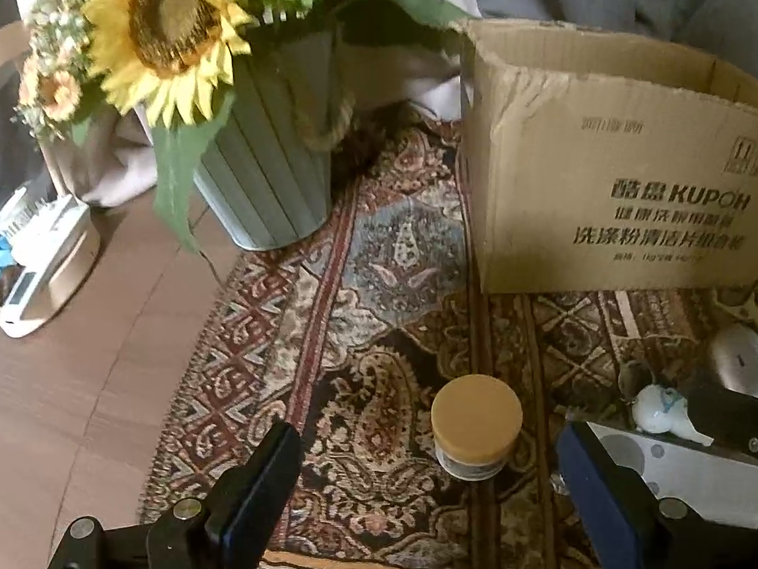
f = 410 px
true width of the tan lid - 1.5 inches
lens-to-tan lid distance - 6.7 inches
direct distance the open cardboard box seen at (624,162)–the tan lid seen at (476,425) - 5.8 inches
